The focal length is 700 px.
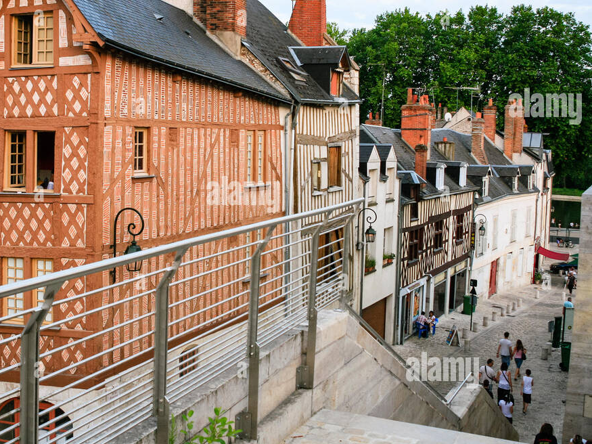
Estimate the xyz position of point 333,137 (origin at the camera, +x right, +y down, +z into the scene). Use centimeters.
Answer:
(109, -248, 2063)

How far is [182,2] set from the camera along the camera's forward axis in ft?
60.7

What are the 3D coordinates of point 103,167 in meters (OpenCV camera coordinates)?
(-3.24, -0.92, 11.64)

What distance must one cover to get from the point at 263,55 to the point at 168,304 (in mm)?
15533

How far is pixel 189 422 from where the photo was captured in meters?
3.72

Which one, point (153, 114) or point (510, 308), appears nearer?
point (153, 114)

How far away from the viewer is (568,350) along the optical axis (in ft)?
76.1

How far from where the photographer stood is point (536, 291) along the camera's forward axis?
4062 centimetres

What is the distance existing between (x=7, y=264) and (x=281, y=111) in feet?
25.8

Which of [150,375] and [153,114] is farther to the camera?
[153,114]

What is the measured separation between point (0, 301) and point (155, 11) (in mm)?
7306

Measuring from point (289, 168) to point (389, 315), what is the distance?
34.6 feet

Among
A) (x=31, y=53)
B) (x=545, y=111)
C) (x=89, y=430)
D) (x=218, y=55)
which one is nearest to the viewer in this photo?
(x=89, y=430)

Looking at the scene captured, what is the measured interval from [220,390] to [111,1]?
11.0 meters

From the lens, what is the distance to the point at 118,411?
344 cm

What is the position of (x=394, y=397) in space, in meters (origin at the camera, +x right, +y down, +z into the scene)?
(1.06, 1.90, 7.70)

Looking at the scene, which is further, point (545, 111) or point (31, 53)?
point (545, 111)

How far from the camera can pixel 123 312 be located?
11.3 meters

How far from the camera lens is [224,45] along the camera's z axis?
17752 millimetres

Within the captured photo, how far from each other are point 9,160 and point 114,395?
1030cm

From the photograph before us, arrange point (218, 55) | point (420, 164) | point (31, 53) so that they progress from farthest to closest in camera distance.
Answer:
point (420, 164)
point (218, 55)
point (31, 53)

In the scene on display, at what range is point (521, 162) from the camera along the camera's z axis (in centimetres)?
4391

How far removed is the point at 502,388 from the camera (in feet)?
57.2
